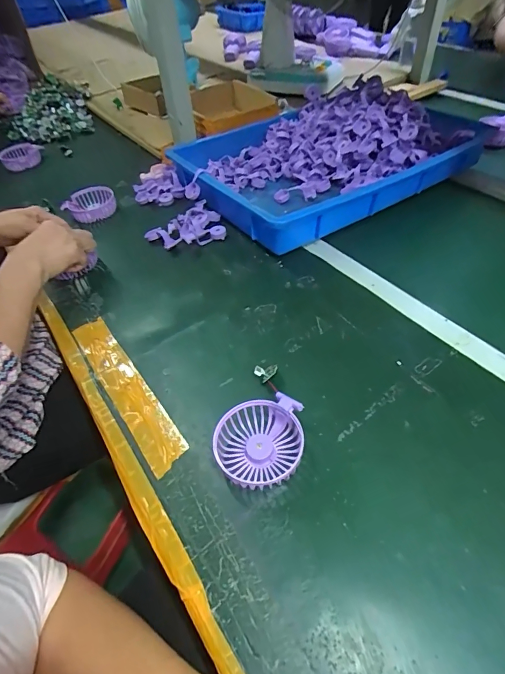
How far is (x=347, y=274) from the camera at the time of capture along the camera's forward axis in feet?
1.937

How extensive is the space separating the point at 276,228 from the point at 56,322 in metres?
0.353

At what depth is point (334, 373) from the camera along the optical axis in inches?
18.59

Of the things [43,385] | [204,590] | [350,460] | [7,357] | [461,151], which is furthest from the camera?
[461,151]

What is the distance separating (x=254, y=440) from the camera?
40.8cm

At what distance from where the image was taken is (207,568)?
351 millimetres

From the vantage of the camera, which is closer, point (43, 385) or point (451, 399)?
point (451, 399)

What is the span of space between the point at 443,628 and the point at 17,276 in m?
0.630

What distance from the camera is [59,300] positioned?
60.8 cm

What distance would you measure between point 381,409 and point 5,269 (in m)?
0.549

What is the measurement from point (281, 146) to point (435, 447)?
651mm

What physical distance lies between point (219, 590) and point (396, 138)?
754mm

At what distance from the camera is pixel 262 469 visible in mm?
406

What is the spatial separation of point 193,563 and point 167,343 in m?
0.267

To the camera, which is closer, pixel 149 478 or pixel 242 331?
pixel 149 478

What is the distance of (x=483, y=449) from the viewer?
1.304 feet

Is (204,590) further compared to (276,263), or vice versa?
(276,263)

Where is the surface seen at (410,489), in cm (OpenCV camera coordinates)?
(15.2, 14.8, 37.9)

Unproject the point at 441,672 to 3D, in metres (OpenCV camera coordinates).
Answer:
(0.140, 0.249, 0.291)

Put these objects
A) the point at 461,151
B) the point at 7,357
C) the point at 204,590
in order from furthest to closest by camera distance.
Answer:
the point at 461,151 → the point at 7,357 → the point at 204,590

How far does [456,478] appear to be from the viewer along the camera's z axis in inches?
14.99

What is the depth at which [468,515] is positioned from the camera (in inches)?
14.05

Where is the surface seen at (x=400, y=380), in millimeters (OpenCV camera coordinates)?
(173, 51, 459)
